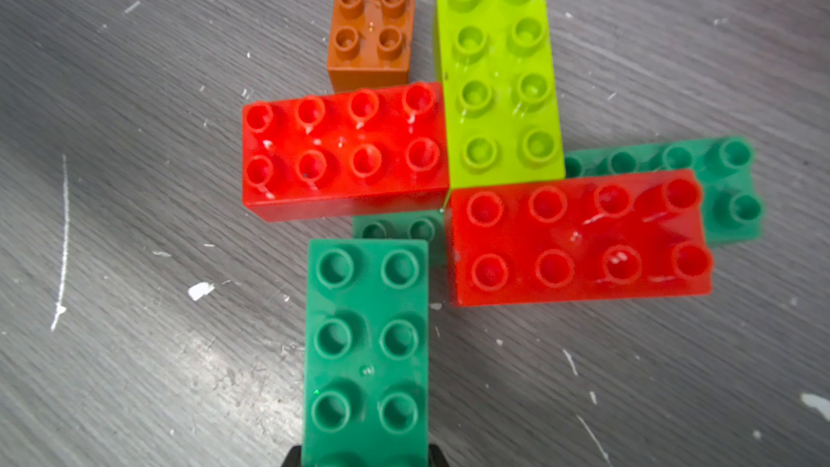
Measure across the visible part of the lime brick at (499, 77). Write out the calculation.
True size ≈ 2.9 cm
Edges: (443, 84), (553, 72)
Apparent size = √((553 − 443)² + (84 − 72)²) = 111 px
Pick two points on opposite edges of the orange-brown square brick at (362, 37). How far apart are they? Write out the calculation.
True size ≈ 3.0 cm
Edges: (329, 35), (412, 40)
Apparent size = √((412 − 329)² + (40 − 35)²) = 83 px
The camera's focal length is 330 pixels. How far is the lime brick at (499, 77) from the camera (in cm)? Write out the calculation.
Distance = focal length × true size ÷ apparent size = 330 × 2.9 ÷ 111 = 8.6 cm
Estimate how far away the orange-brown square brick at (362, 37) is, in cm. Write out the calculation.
Distance = focal length × true size ÷ apparent size = 330 × 3.0 ÷ 83 = 11.9 cm
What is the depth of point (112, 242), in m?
0.151
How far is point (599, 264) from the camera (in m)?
0.084
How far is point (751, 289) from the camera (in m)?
0.113
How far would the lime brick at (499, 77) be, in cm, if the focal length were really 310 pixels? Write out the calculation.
Distance = focal length × true size ÷ apparent size = 310 × 2.9 ÷ 111 = 8.1 cm
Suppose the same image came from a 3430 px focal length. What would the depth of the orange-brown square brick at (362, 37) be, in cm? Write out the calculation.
Distance = focal length × true size ÷ apparent size = 3430 × 3.0 ÷ 83 = 124.0 cm
